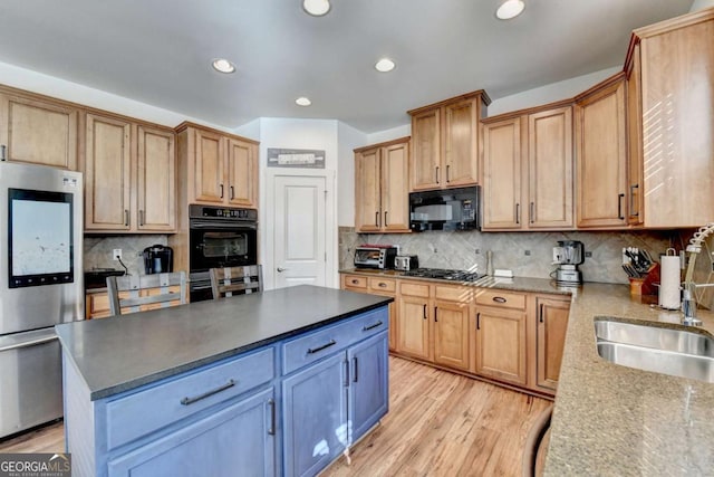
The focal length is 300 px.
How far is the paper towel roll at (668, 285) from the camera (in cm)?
164.4
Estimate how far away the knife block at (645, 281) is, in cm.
205.9
